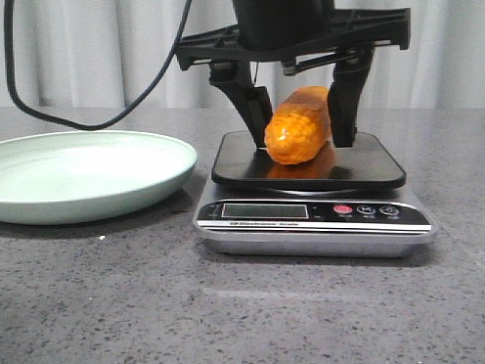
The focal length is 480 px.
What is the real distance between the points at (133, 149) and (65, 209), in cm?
18.4
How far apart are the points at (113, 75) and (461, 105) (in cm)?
57.9
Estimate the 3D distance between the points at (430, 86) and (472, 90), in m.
0.12
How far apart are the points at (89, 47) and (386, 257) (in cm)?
61.8
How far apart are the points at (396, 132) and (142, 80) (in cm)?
43.9
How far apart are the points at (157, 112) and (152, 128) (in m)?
0.03
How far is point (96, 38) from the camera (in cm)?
72.2
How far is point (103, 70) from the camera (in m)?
0.74
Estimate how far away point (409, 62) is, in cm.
78.7
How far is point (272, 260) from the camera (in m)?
0.29
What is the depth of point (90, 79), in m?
0.75
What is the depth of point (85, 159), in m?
0.47
